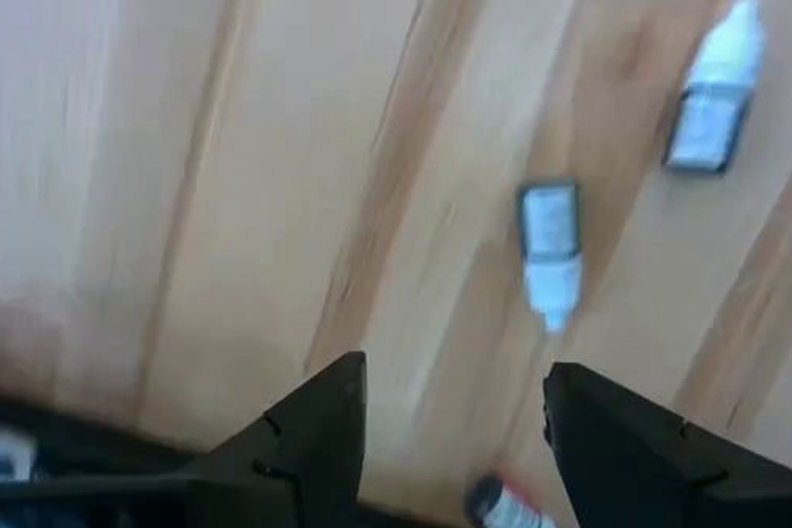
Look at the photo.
The small whitish bottle at (723, 73) lies at roughly 0.15 metres from the camera.
I need to move sideways to line up with the small whitish bottle at (723, 73), and the move is 0.08 metres right.
Seen from the wrist camera, the small whitish bottle at (723, 73) sits off the gripper axis vertically, at 0.06 metres up.
